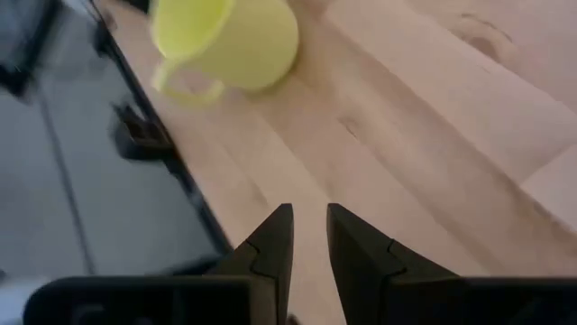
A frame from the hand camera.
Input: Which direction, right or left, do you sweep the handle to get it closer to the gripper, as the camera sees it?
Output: right
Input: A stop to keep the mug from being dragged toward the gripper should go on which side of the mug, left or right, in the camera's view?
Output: right
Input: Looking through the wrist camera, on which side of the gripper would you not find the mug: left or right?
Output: right
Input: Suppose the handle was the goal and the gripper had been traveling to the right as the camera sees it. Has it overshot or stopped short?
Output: overshot
